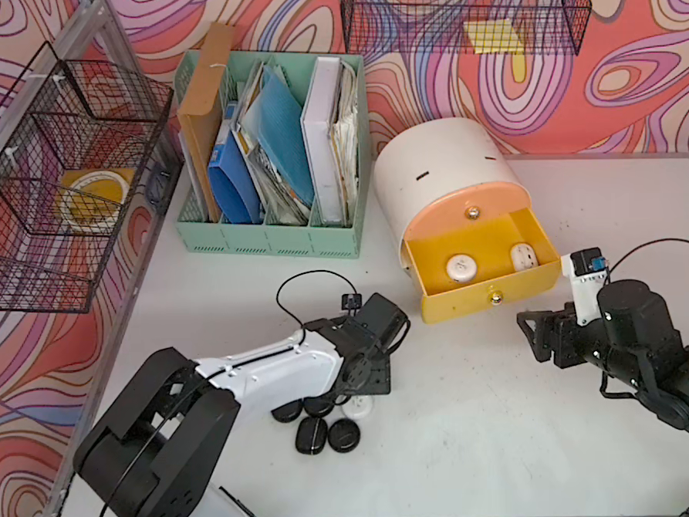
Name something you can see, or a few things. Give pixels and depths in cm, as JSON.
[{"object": "white three-drawer cabinet", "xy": [417, 163], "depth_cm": 92.6}, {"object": "green file organizer", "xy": [349, 241], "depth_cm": 101.7}]
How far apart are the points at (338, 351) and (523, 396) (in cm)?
39.9
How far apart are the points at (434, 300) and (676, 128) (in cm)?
73.7
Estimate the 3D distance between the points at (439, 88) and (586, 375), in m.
0.648
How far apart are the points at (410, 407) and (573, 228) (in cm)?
48.1
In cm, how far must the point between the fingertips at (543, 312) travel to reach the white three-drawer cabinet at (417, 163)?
31.1
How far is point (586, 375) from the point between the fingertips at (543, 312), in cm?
12.3
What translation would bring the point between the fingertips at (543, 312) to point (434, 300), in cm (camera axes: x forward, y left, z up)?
0.2, 15.6, 1.7
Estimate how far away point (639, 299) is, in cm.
60.0
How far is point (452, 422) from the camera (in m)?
0.875
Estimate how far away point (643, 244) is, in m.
0.692
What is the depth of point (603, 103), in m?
1.172
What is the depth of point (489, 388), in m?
0.908
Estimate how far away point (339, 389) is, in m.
0.663
